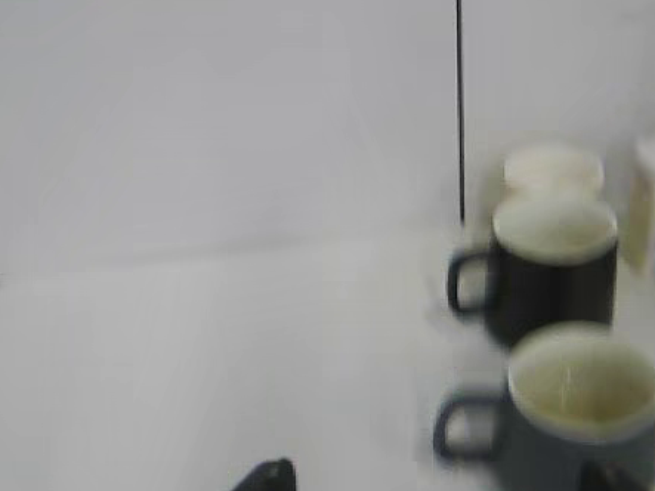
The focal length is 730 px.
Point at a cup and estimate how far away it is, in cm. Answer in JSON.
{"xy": [550, 258], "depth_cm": 44.8}
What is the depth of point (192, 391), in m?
0.49
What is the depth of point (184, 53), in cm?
51.5
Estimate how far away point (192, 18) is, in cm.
50.2
